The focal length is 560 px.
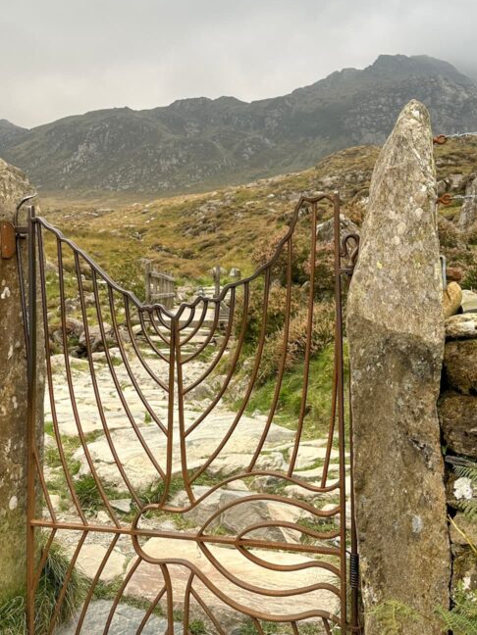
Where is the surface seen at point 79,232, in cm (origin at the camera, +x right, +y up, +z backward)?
(-1208, 651, -4186)

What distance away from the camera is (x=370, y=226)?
266 centimetres

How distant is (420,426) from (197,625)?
7.51 ft

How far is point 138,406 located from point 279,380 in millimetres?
7150

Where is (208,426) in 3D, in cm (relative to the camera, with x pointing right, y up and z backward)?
(-43, -151, -803)

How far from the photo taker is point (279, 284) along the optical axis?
12166 millimetres

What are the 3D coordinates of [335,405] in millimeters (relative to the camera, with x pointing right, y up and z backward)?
(487, -439, -2947)

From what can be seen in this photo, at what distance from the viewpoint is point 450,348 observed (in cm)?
272

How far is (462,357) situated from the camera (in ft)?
8.76

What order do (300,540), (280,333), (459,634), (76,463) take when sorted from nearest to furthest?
(459,634)
(300,540)
(76,463)
(280,333)

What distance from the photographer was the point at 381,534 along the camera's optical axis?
2686 mm

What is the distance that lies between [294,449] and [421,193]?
53.0 inches

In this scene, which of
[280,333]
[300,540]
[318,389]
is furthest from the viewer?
[280,333]

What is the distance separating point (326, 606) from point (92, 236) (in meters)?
39.9

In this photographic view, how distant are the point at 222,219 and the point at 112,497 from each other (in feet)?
142

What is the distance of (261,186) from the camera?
2593 inches

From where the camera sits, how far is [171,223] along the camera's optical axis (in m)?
54.4

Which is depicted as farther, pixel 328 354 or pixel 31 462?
pixel 328 354

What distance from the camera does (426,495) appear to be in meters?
2.65

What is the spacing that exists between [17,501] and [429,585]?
2.39 metres

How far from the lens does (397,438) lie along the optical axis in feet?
8.67

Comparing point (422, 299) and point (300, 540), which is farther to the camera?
point (300, 540)

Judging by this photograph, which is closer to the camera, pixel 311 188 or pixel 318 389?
pixel 318 389
